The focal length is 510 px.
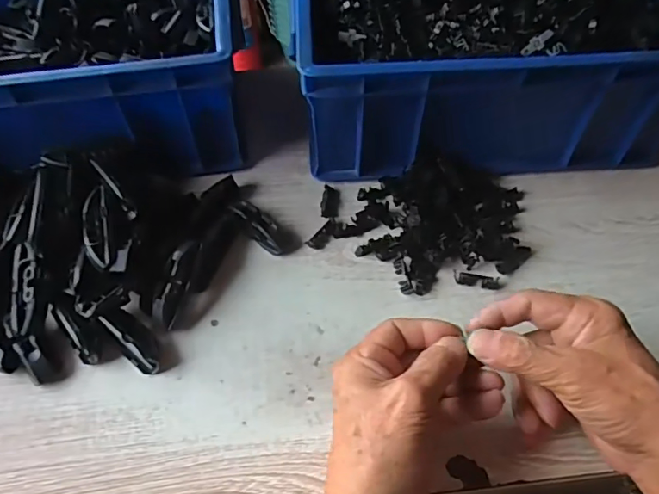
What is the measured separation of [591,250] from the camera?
436mm

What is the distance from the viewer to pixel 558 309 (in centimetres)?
31.7

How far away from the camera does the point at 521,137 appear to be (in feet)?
1.48

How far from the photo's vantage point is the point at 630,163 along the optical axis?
47.8cm

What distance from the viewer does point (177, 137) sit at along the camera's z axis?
44.8 centimetres

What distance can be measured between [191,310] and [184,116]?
161mm

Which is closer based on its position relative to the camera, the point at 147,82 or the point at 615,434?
the point at 615,434

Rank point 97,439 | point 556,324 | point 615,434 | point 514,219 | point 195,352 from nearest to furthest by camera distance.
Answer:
point 615,434 → point 556,324 → point 97,439 → point 195,352 → point 514,219

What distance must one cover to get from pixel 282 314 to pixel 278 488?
128 millimetres

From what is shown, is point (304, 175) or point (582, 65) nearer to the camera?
point (582, 65)

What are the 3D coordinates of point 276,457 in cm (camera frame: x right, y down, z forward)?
(-3.5, 14.1, 34.3)

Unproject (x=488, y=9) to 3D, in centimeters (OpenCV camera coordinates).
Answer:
(13.6, -20.3, 43.8)

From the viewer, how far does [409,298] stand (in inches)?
16.15

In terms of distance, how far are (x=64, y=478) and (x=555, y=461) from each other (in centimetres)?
32.4

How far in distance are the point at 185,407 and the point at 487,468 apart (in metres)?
0.21

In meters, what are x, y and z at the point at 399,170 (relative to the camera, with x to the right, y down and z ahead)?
(0.064, -0.070, 0.470)

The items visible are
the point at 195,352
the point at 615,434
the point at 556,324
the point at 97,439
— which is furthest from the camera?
the point at 195,352

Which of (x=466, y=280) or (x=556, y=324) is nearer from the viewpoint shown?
(x=556, y=324)

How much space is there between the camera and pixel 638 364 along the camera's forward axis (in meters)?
0.29

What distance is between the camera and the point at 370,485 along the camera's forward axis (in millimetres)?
262

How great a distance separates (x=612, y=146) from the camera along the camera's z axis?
1.500 feet

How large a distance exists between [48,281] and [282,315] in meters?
0.18

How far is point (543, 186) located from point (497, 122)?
0.276 feet
